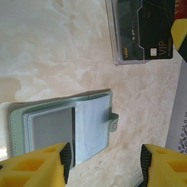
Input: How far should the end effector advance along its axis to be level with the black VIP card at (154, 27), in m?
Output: 0.17 m
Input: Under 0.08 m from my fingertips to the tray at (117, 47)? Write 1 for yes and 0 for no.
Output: 0
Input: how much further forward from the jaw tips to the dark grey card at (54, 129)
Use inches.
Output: 3 in
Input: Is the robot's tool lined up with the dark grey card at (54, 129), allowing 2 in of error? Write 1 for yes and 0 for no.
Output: 0
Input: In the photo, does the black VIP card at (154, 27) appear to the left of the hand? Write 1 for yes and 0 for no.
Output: 0
